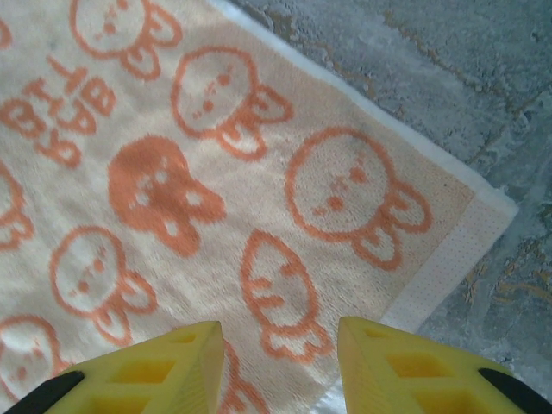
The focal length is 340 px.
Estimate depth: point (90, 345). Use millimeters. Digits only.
176
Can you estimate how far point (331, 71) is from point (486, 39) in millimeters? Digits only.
67
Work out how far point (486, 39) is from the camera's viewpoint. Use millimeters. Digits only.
145
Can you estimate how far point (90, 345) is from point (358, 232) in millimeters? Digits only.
150
